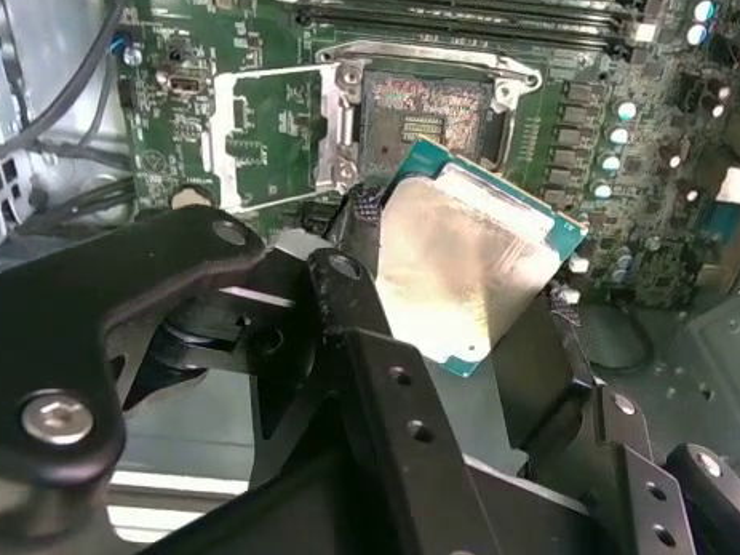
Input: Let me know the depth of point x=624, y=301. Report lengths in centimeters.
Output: 34.8 cm
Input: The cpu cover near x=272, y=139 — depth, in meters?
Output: 0.314 m
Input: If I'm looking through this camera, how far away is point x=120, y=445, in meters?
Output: 0.064 m
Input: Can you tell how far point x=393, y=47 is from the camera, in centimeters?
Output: 28.5 cm
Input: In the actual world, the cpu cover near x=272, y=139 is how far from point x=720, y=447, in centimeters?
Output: 24.5 cm
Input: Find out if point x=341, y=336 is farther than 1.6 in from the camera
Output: yes
